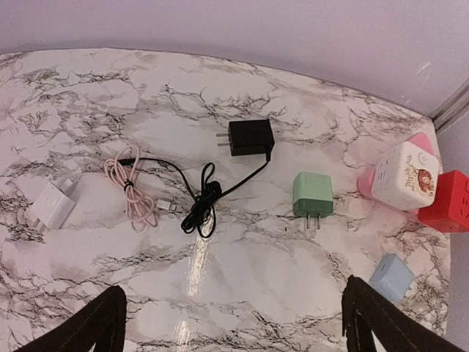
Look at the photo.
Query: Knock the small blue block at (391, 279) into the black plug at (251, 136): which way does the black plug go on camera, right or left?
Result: left
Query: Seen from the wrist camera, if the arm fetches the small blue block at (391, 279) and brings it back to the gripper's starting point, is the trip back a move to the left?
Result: yes
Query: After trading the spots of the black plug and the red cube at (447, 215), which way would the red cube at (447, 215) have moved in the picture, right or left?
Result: left
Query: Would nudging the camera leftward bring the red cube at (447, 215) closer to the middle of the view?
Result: no
